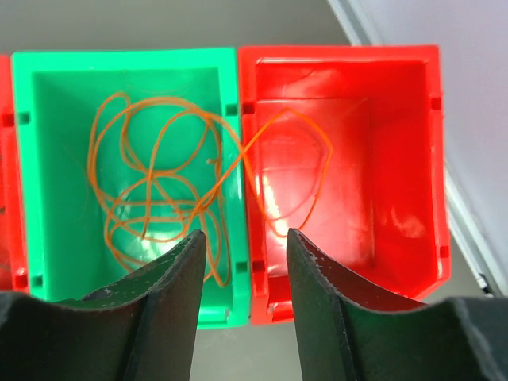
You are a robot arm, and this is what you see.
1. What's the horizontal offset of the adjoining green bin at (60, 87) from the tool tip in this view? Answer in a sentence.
Relative to the jaws, the side-to-side position of the adjoining green bin at (60, 87) is 111 millimeters left.
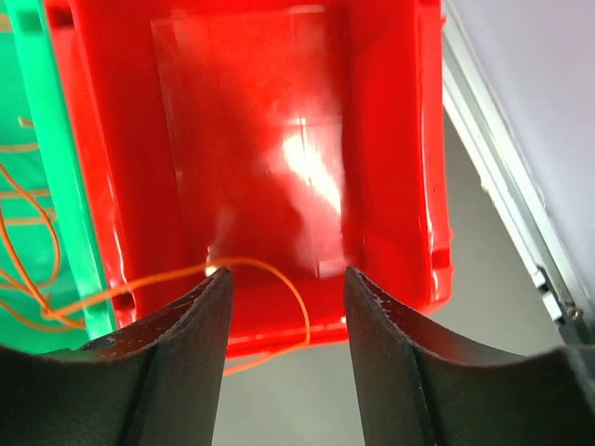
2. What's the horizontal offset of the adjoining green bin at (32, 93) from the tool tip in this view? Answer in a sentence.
Relative to the jaws, the side-to-side position of the adjoining green bin at (32, 93) is 76 millimeters left.
